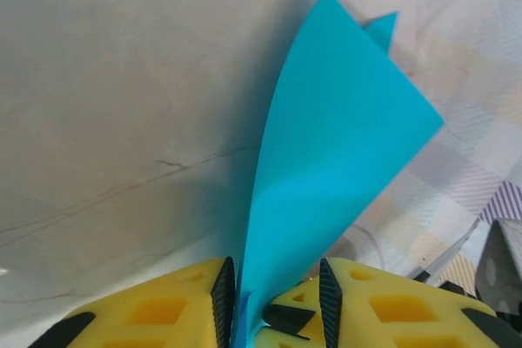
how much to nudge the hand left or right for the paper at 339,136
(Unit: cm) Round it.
Right 2 cm
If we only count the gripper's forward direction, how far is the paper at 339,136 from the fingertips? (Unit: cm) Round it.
3 cm
